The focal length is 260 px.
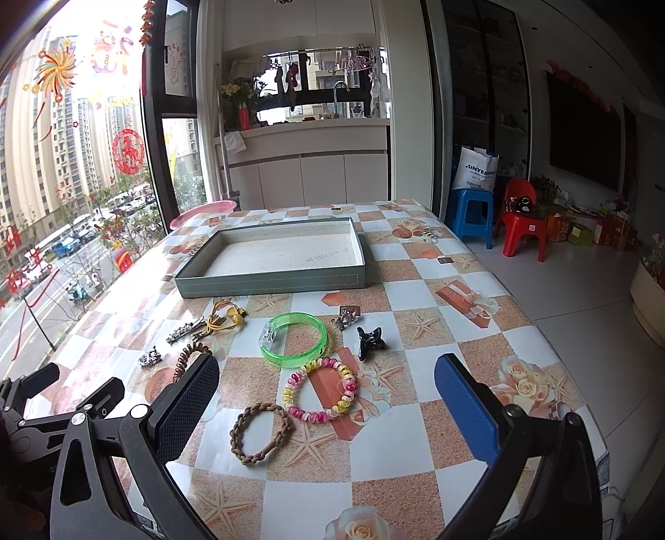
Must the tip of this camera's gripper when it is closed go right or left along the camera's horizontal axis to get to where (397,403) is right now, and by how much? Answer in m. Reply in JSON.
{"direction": "right", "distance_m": 0.062}

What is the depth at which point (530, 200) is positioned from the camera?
1.46 m

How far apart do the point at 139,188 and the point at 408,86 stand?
5.314 feet

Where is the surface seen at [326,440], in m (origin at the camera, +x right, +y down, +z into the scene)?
(0.001, 0.126, 0.178)

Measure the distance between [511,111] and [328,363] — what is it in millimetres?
2436

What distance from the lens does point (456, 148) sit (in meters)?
1.39

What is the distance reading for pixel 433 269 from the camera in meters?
0.39

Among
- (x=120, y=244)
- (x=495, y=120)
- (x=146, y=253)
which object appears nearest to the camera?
(x=146, y=253)

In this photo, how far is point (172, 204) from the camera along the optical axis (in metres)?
1.25

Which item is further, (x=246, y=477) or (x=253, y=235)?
(x=253, y=235)

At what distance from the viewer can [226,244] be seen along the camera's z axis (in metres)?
0.53

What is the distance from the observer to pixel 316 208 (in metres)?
0.70

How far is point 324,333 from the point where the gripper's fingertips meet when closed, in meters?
0.14

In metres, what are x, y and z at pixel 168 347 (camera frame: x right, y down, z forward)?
(-0.199, 0.081, 0.274)

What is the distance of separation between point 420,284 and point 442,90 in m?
1.51

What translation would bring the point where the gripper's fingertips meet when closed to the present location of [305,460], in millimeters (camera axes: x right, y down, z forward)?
(-17, 100, 34)

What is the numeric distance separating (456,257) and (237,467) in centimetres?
43.4

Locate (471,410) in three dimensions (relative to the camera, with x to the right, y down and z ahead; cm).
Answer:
(5.0, 4.3, 6.9)

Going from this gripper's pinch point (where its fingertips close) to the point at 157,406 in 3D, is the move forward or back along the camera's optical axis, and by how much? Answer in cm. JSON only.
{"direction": "back", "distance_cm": 6.4}

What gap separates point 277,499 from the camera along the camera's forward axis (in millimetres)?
134

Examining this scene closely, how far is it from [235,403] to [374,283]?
9.77 inches

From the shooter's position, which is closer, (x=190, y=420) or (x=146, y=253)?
(x=190, y=420)

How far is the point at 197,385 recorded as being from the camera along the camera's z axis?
85mm

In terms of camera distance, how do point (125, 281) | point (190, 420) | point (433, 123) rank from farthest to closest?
point (433, 123), point (125, 281), point (190, 420)

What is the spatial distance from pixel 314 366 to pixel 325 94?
7.098ft

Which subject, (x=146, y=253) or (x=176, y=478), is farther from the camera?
(x=146, y=253)

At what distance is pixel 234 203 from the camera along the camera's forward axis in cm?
130.1
